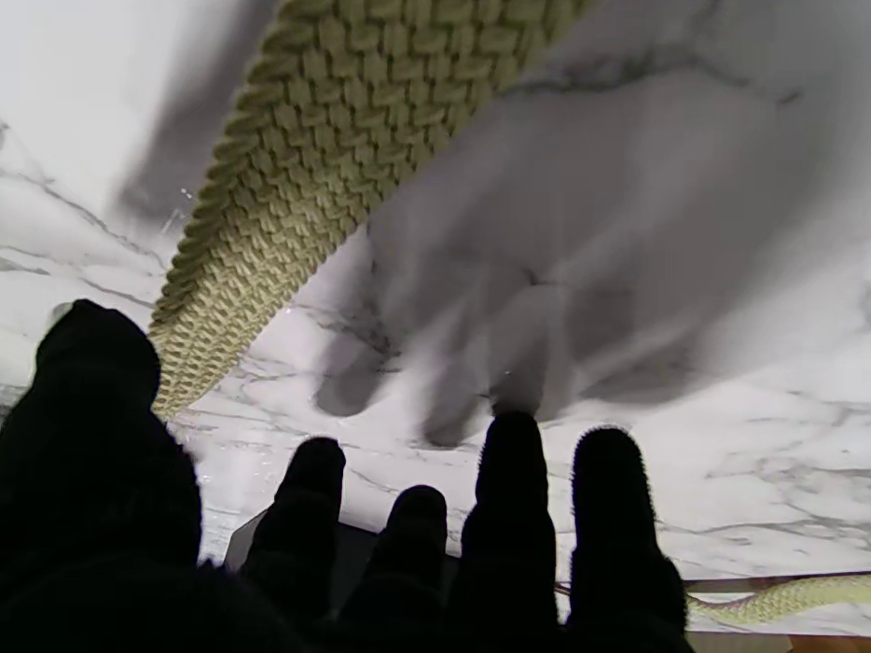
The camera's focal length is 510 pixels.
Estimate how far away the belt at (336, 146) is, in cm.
7.3
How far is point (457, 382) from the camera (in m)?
0.151
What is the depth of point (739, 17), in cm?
6.3
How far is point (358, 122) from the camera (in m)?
0.072
